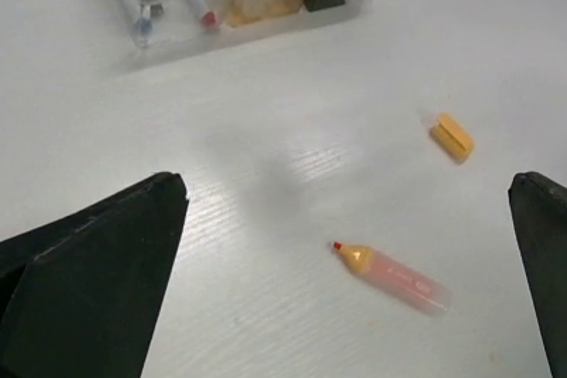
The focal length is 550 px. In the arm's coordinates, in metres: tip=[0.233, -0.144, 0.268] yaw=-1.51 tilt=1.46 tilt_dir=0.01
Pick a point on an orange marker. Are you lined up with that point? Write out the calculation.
Orange marker: at (394, 277)
Going straight down, the gripper lands at: (206, 350)
Offset right in the picture ≈ 0.133 m
Offset up in the picture ≈ 0.060 m
Picture right, in the arm's axes = (cos(yaw), sin(yaw)) = (cos(-1.51), sin(-1.51)) = (0.061, -0.998)
Picture up, in the arm's axes = (-sin(yaw), cos(yaw)) = (0.998, 0.061)
Move = offset right × picture right + offset up × picture up = 0.133 × (0.061, -0.998) + 0.060 × (0.998, 0.061) = (0.068, -0.129) m
Goal = tip + move = (0.233, -0.144) + (0.068, -0.129) = (0.301, -0.273) m
Length of the move = √(0.068² + (-0.129)²) = 0.146 m
Lined up (within 0.02 m)? 0.146 ≥ 0.02, so no
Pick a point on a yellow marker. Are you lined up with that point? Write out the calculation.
Yellow marker: at (446, 131)
Going straight down, the gripper lands at: (206, 350)
Offset right in the picture ≈ 0.189 m
Offset up in the picture ≈ 0.201 m
Picture right, in the arm's axes = (cos(yaw), sin(yaw)) = (cos(-1.51), sin(-1.51)) = (0.061, -0.998)
Picture up, in the arm's axes = (-sin(yaw), cos(yaw)) = (0.998, 0.061)
Move = offset right × picture right + offset up × picture up = 0.189 × (0.061, -0.998) + 0.201 × (0.998, 0.061) = (0.212, -0.176) m
Goal = tip + move = (0.233, -0.144) + (0.212, -0.176) = (0.445, -0.320) m
Length of the move = √(0.212² + (-0.176)²) = 0.276 m
Lined up (within 0.02 m)? 0.276 ≥ 0.02, so no
